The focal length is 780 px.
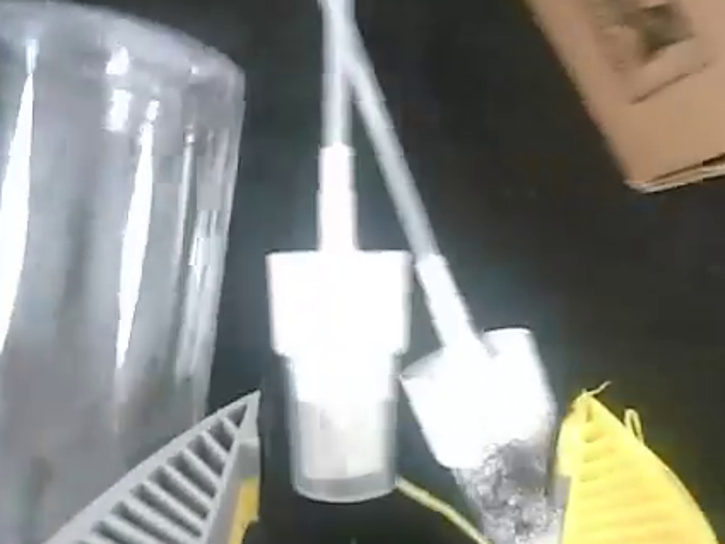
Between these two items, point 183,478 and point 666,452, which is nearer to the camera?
point 183,478

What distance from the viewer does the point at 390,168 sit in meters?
0.150

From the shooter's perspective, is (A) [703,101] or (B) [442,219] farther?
(B) [442,219]

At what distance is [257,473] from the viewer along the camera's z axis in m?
0.116

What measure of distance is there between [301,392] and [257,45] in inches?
2.62

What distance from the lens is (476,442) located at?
133mm

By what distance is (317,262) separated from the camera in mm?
125

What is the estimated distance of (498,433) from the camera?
0.436 feet

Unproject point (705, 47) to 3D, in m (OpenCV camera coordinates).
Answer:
(0.051, -0.033, 0.118)

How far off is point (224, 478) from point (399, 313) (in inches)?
1.68

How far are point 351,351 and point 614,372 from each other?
0.186ft

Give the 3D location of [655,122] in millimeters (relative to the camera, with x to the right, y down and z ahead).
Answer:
(51, -26, 138)

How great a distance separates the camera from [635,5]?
0.414 feet

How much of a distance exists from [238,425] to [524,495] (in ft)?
0.169

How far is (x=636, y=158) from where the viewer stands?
14.9 centimetres

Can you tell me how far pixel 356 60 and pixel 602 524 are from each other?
93mm

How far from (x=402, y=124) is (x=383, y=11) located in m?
0.022

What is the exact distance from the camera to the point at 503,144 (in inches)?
6.03

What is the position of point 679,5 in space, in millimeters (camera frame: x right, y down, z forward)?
(47, -39, 117)

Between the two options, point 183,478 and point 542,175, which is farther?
point 542,175

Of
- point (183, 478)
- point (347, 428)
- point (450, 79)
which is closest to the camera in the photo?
point (183, 478)

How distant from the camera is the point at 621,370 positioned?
15.2cm

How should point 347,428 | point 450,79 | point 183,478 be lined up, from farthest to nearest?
point 450,79, point 347,428, point 183,478
